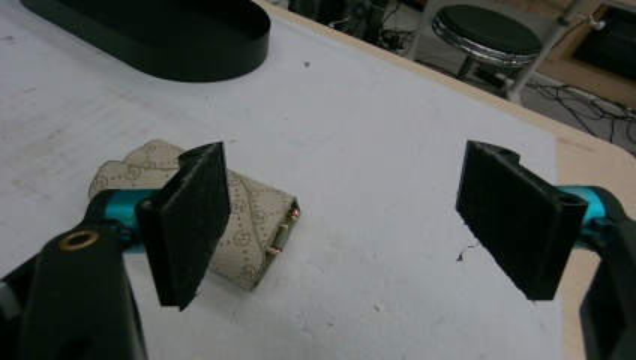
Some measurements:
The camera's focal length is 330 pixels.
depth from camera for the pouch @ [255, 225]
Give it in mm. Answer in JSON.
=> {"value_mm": 173}
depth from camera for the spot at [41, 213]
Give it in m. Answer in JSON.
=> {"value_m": 0.19}
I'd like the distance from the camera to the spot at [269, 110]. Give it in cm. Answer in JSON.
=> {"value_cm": 29}
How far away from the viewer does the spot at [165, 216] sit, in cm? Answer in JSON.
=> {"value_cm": 7}
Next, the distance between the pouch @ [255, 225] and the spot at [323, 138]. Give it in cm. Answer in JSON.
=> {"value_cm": 12}
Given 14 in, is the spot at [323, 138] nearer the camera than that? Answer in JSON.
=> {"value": true}
